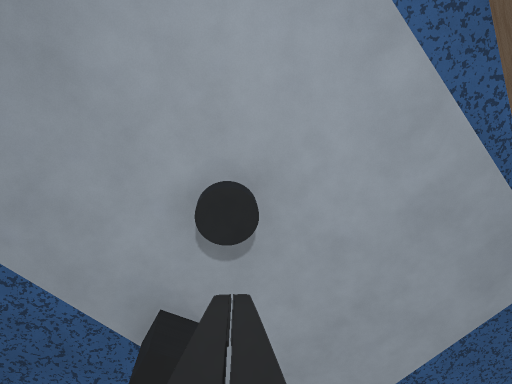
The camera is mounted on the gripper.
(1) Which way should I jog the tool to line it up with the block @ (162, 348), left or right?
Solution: Left.
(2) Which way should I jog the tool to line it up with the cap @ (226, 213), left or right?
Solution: Left.
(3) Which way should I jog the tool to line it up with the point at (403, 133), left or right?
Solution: Right.
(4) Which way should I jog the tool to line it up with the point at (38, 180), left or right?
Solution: Left.
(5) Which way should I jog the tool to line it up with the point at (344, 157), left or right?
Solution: Right.
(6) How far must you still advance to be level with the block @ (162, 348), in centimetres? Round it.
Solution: 6 cm.
